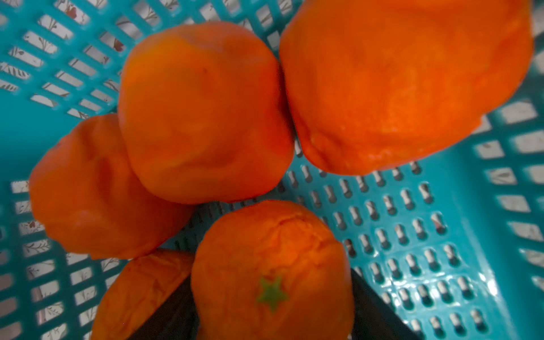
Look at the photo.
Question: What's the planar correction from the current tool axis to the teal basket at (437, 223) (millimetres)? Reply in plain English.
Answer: The in-plane displacement from the gripper axis to the teal basket at (437, 223) amounts to 85 mm right and 21 mm up.

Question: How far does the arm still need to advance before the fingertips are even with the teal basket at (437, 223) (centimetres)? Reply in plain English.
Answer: Along the tool axis, the teal basket at (437, 223) sits beyond the tool tip by 1.3 cm.

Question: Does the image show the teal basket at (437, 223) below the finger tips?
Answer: No.

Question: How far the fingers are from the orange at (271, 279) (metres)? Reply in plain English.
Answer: Distance from the claw tips to the orange at (271, 279) is estimated at 0.040 m.

